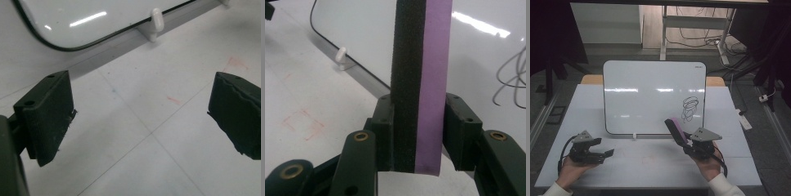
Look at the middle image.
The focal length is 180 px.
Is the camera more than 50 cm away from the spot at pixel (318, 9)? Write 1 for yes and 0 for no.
0
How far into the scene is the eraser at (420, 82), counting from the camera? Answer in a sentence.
The depth of the eraser at (420, 82) is 9.3 cm.
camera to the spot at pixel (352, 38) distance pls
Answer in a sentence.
The spot at pixel (352, 38) has a depth from the camera of 25.3 cm.
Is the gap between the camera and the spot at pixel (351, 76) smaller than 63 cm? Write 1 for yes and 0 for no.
1
